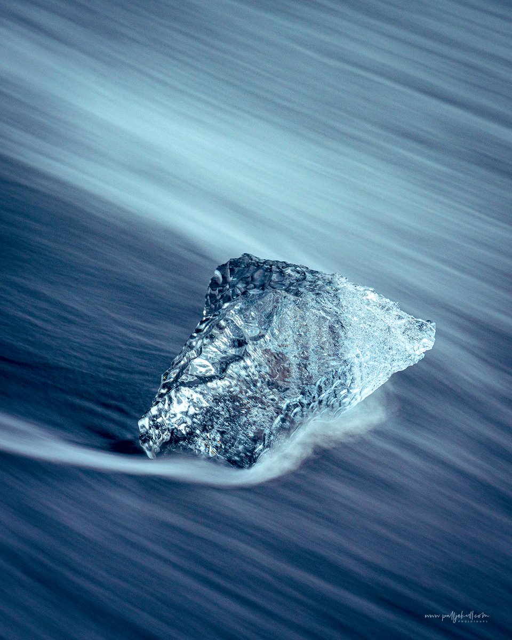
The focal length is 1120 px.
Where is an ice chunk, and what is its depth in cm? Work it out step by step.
Location: (277, 358)
Edges: (138, 422), (394, 304)
Span in pixels = √((394 - 138)² + (422 - 304)²) = 282 px
Physical span ≈ 52.0 cm
Distance = focal length × physical span / span in pixels = 1120 × 52.0 / 282 = 206.5 cm
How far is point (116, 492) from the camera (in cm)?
196.2
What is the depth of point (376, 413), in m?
2.325
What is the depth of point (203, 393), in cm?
201.2
